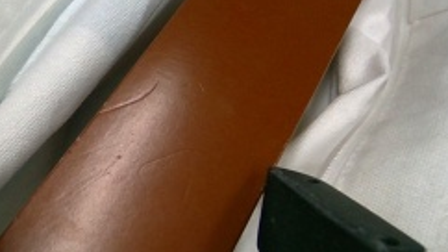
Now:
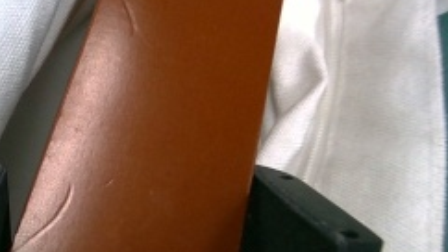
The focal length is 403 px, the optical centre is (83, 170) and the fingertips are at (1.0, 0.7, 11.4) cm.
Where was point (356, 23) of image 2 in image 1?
[422, 39]
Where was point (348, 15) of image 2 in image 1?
[415, 33]
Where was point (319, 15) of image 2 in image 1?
[389, 32]
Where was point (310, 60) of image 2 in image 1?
[376, 60]
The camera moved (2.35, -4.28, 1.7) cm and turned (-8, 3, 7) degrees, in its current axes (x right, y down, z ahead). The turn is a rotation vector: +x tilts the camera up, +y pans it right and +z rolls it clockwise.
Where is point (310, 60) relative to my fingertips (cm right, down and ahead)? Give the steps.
In image 1: (376, 60)
Lens distortion: small
Without the rotation = (376, 60) rotated by (8, -3, -7) degrees = (341, -33)
Shift in y = -33 - 60 = -93 px
Pixels from centre = -33 - 170 = -203 px
Depth = (focal length · move down - pixels from centre · move ahead) / shift = (403 · (-4.28) - (-203) · 1.7) / (-93) = (-1724.84 - (-345.1)) / (-93) = -1379.74 / (-93) = 14.8 cm
Right of the camera = (x - centre x) · depth / focal length = (310 - 83) · 14.8 / 403 = 8.3 cm
Down from the camera = (y - centre y) · depth / focal length = (60 - 170) · 14.8 / 403 = -4.0 cm
Offset = (right, down, depth) - fingertips = (8.3, -4.0, 14.8) - (1.0, 0.7, 11.4) = (7.3, -4.7, 3.4) cm
Between the fingers? no
